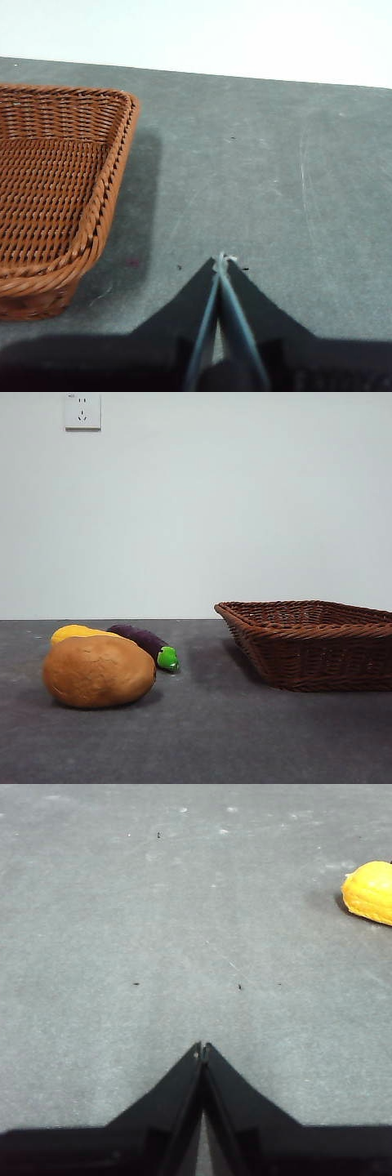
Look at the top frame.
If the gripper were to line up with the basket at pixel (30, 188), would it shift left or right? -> Going by the photo, left.
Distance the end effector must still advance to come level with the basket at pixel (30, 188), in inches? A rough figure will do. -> 8 inches.
